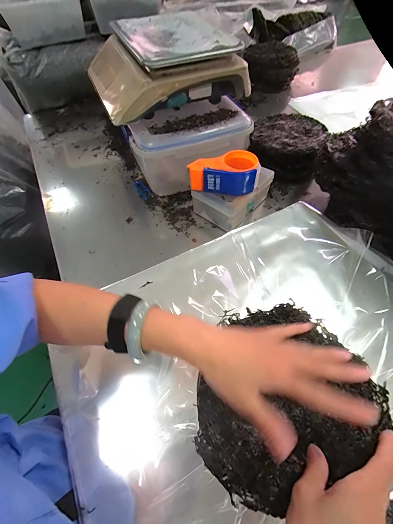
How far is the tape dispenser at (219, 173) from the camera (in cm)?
57.4
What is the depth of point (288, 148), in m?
0.693
